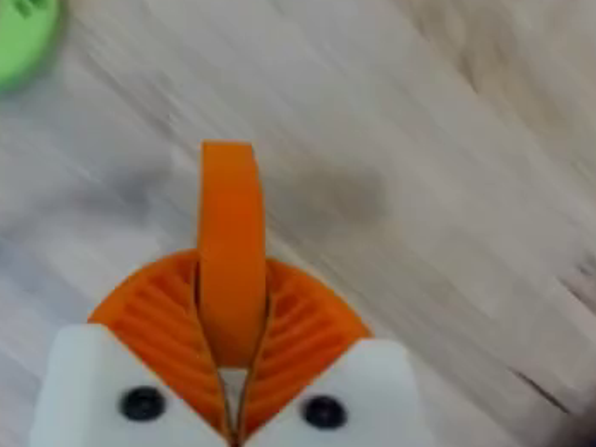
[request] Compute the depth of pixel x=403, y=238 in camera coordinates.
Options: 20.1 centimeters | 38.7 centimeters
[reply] 38.7 centimeters
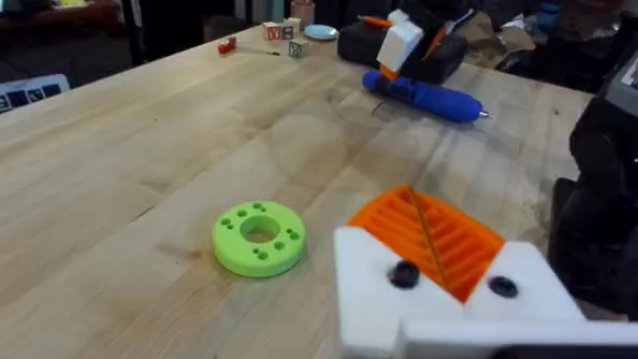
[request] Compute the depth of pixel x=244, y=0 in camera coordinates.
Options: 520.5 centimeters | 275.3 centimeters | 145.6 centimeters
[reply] 275.3 centimeters
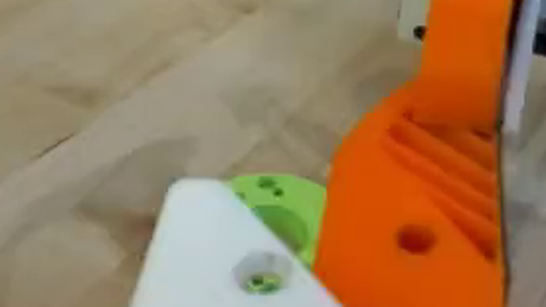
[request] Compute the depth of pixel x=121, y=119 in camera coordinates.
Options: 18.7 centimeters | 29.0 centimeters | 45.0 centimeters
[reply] 45.0 centimeters
